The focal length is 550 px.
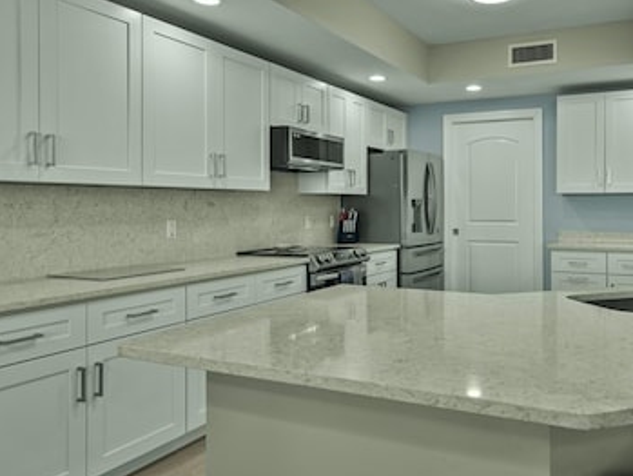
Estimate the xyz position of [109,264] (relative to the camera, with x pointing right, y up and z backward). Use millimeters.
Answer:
(-1080, -139, -3251)

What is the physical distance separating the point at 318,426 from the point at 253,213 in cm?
290

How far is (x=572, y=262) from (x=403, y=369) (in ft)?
12.8

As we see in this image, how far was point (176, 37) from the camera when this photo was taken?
323cm

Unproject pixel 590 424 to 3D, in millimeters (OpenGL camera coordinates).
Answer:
(435, -297, -821)

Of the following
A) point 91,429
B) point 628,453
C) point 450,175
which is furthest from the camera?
point 450,175

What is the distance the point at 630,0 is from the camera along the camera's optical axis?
3401 millimetres

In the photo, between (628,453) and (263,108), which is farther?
(263,108)

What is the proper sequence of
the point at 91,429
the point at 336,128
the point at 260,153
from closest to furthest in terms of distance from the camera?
the point at 91,429 < the point at 260,153 < the point at 336,128

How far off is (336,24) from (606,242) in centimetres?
307

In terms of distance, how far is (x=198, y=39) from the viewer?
132 inches

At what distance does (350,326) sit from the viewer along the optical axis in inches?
61.3

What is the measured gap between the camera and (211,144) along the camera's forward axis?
11.4ft

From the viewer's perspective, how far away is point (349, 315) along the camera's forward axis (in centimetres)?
171

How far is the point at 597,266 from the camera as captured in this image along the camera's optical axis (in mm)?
4323

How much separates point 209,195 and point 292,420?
2.59 metres

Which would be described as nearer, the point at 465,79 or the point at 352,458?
the point at 352,458

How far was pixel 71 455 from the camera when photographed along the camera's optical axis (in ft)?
8.06

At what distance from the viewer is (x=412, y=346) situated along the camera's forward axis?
51.4 inches

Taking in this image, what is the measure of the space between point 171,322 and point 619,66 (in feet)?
11.7

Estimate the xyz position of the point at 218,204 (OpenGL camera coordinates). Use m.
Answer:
(-0.63, 0.23, -3.94)

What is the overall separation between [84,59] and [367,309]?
188 centimetres
